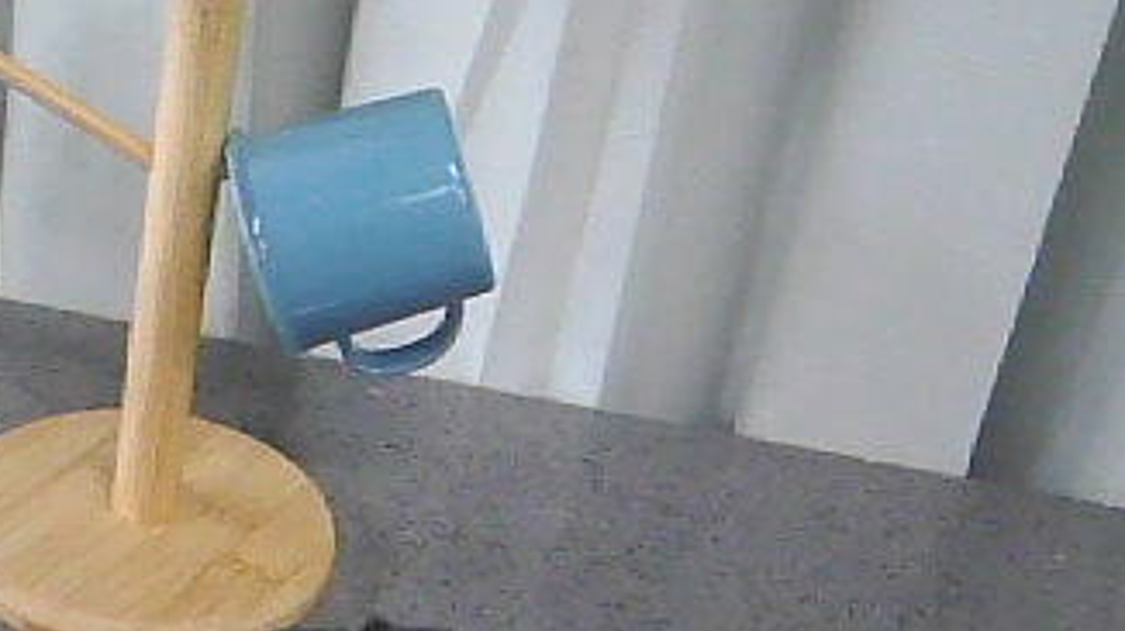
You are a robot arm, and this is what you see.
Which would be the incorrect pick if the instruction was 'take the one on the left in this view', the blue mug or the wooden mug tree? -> the blue mug
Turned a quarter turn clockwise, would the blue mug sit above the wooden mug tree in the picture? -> no
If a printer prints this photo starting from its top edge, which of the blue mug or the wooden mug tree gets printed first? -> the blue mug
